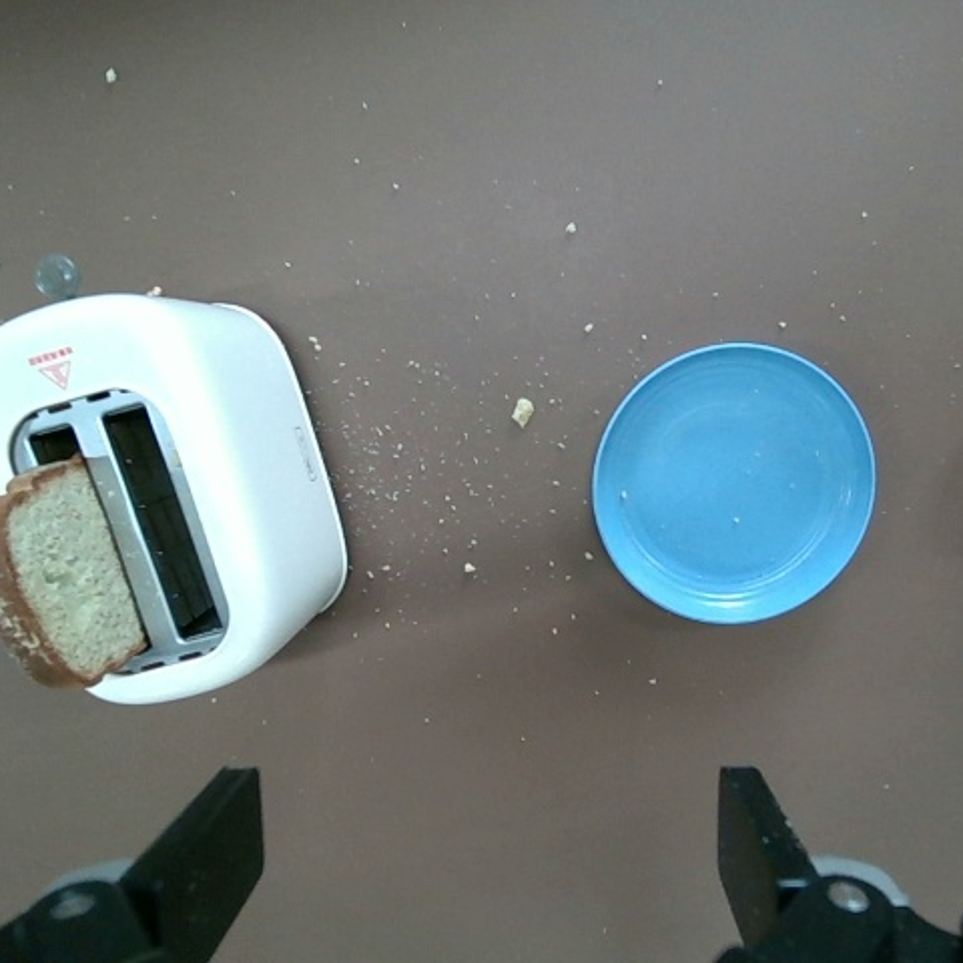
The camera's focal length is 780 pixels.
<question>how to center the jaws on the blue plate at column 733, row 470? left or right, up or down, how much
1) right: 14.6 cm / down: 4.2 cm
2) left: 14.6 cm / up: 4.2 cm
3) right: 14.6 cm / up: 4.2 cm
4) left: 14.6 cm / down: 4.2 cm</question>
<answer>3)</answer>
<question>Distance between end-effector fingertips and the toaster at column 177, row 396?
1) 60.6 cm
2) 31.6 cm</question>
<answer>2)</answer>
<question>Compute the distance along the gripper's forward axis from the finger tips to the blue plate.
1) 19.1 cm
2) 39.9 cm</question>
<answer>2)</answer>
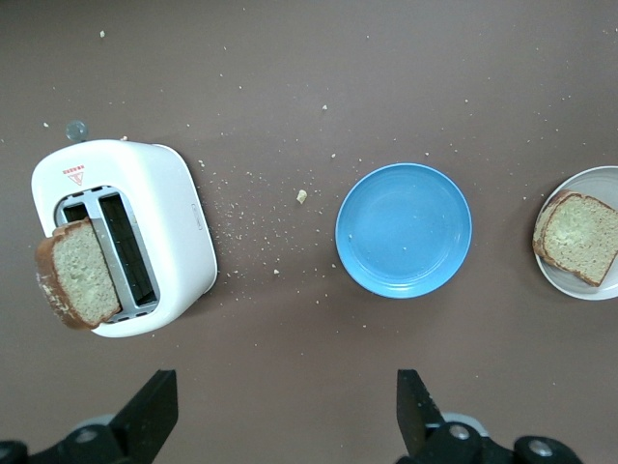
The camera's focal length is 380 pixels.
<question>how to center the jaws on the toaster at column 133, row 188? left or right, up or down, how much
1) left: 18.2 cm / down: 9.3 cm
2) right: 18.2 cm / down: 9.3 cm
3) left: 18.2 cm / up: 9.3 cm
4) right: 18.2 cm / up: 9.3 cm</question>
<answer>3)</answer>
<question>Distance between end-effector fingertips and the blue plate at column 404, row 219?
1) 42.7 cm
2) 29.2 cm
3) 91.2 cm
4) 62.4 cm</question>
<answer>1)</answer>
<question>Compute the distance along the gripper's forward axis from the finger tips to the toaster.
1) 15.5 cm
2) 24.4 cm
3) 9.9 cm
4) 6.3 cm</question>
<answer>2)</answer>
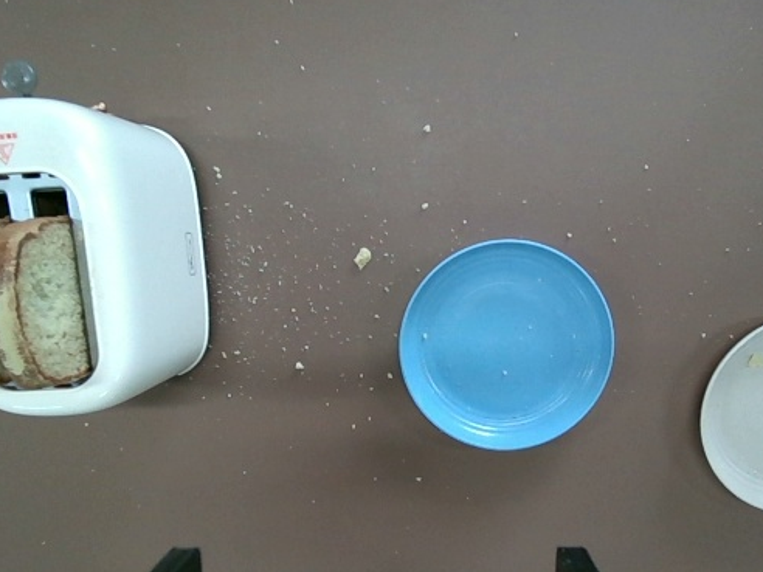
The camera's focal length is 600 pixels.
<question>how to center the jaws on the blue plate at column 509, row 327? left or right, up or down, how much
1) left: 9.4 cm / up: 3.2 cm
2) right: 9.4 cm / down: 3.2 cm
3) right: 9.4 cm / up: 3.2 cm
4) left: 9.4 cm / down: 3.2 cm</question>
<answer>3)</answer>
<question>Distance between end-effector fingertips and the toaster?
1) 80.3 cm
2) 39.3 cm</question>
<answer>2)</answer>
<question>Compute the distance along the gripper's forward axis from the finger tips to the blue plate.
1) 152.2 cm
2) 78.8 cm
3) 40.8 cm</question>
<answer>3)</answer>
